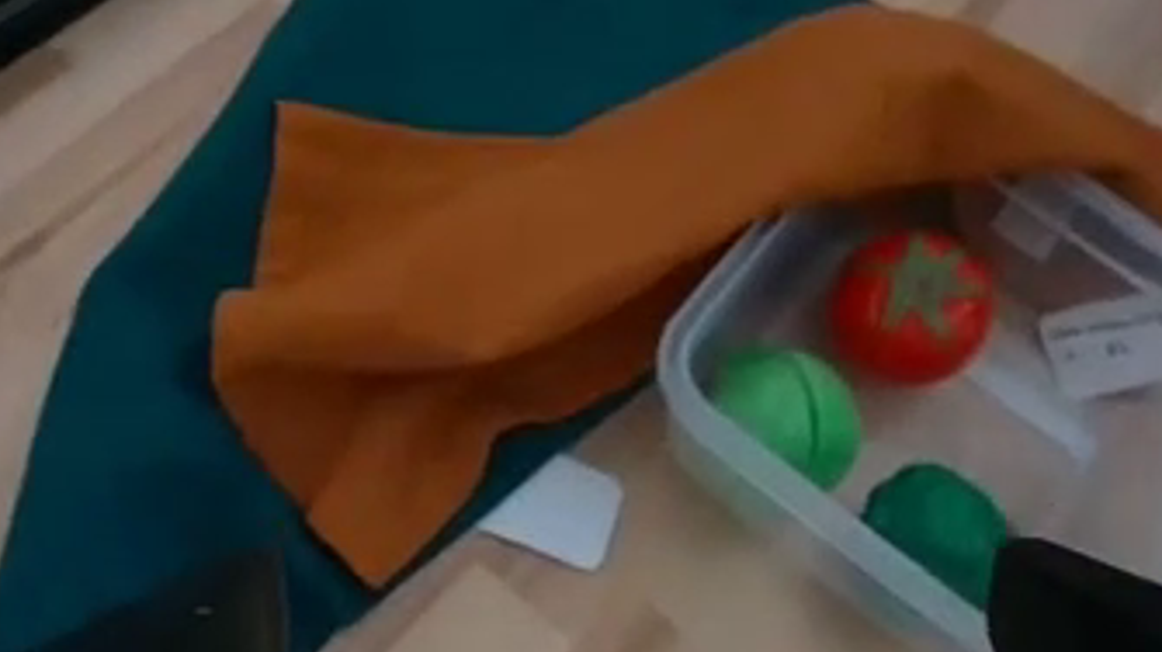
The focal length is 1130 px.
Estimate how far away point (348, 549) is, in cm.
34.4
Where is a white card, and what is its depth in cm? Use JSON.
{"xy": [553, 511], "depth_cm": 37.4}
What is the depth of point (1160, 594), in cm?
8.9
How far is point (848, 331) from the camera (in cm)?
38.8
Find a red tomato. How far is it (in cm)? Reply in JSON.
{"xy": [910, 303], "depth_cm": 37.5}
